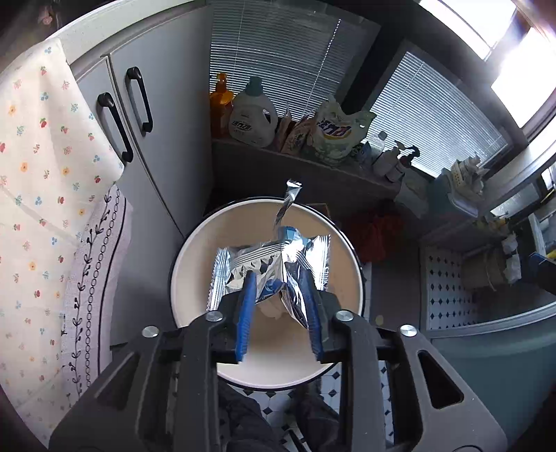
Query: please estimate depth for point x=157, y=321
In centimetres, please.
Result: 49.1 cm.
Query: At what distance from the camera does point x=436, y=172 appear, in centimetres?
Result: 81.2 cm.
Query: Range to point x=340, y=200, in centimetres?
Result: 94.2 cm.
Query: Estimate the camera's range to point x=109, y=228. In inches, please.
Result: 8.6 in.
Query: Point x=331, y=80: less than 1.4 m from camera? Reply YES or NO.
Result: YES.
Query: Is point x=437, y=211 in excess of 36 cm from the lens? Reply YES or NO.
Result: YES.
